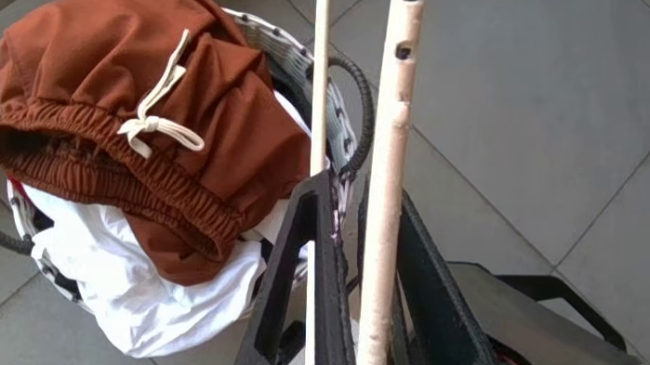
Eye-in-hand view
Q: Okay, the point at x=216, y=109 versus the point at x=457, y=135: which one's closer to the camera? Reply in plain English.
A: The point at x=216, y=109 is nearer the lens.
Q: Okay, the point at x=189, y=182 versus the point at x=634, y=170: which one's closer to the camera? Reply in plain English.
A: The point at x=189, y=182 is nearer the lens.
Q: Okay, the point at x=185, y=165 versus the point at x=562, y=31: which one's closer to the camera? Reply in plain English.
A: The point at x=185, y=165 is nearer the lens.
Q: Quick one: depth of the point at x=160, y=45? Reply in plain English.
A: Roughly 56.4cm from the viewpoint.
